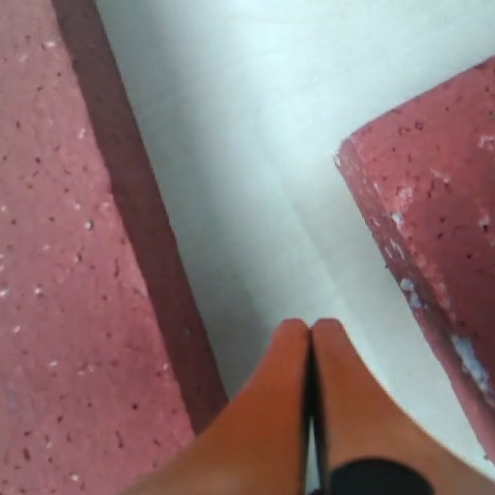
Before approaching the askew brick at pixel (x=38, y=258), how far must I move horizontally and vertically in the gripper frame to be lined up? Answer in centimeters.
You'd move 6.3 cm to the left and 2.3 cm up.
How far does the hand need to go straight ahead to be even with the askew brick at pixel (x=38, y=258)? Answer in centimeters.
The askew brick at pixel (x=38, y=258): 0.8 cm.
